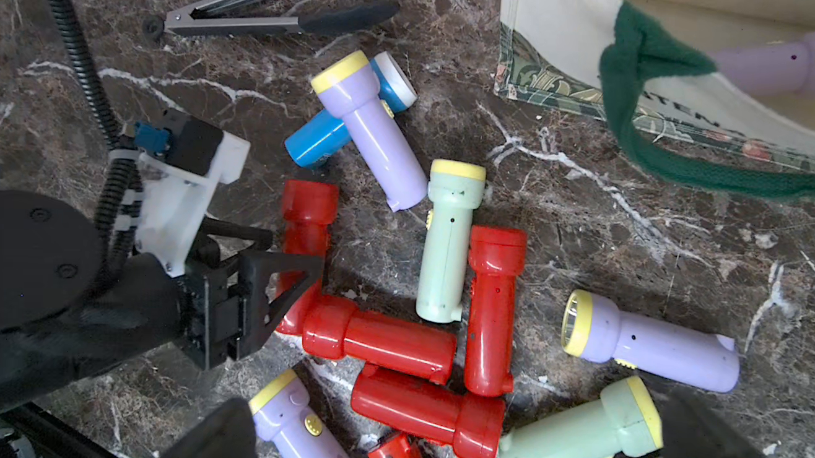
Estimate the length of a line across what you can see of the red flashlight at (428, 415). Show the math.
Physical span: about 11.9 cm
Endpoints: (351, 395), (500, 435)
Span in pixels = sqrt((500 - 351)^2 + (435 - 395)^2) = 154 px
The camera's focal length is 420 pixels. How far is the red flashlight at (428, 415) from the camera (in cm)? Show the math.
Depth = focal length * physical span / span in pixels = 420 * 11.9 / 154 = 32.5 cm
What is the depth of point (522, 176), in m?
0.362
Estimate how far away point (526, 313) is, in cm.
35.1
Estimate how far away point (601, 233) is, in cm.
34.9
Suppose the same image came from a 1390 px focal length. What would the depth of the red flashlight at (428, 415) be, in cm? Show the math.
Depth = focal length * physical span / span in pixels = 1390 * 11.9 / 154 = 107.4 cm
